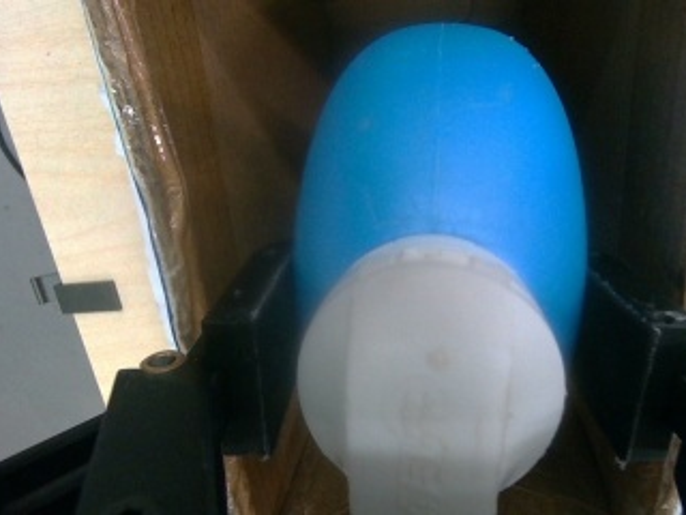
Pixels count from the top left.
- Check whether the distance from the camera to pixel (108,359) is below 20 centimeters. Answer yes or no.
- No.
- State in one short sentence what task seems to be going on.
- A gripper seems to be picking up or placing a blue object with a white cap in a brown box-like space.
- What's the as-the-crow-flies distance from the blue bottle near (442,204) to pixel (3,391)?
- 156 centimeters.
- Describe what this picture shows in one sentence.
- A close-up view shows a rounded blue bottle-like object with a white cap between two black gripper jaws, inside or over a brown wooden box-like space.
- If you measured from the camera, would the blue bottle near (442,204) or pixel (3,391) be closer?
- The blue bottle near (442,204).
